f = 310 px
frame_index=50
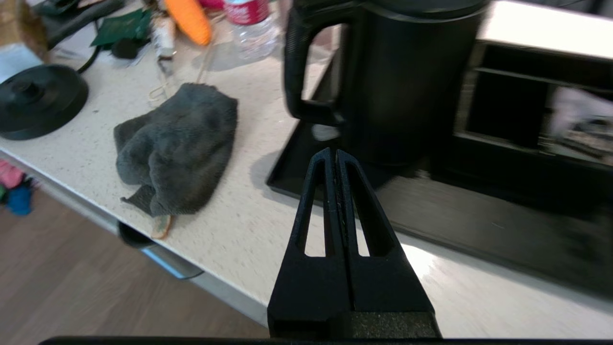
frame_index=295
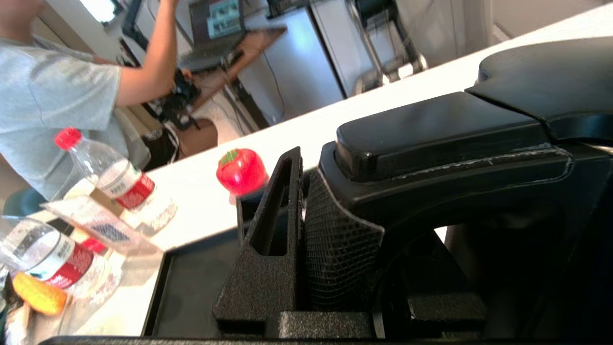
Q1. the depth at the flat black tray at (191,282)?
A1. 43.3 cm

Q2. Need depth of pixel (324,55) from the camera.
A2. 172.3 cm

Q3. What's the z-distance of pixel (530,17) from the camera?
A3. 87.8 cm

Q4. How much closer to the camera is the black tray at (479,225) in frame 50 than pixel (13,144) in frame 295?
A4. 45.2 cm

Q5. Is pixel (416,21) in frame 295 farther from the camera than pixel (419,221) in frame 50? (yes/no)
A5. yes

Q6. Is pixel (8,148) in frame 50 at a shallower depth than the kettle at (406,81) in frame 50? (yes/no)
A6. no

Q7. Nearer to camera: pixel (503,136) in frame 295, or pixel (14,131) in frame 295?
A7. pixel (503,136) in frame 295

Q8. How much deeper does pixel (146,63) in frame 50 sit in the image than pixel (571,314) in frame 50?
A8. 21.0 cm

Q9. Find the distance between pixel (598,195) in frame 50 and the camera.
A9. 30.8 cm

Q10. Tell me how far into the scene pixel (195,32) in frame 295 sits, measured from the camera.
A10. 143.5 cm

